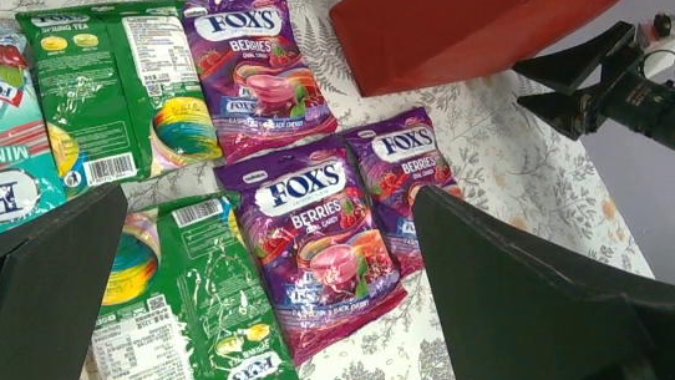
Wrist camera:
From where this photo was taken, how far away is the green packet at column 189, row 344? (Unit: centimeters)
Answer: 33.3 centimeters.
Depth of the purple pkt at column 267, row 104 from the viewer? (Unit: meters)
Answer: 0.439 meters.
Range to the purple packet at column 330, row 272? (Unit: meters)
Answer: 0.415 meters.
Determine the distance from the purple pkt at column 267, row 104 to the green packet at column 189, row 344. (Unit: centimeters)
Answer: 20.8 centimeters.
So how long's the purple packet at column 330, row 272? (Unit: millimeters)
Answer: 172 millimeters.
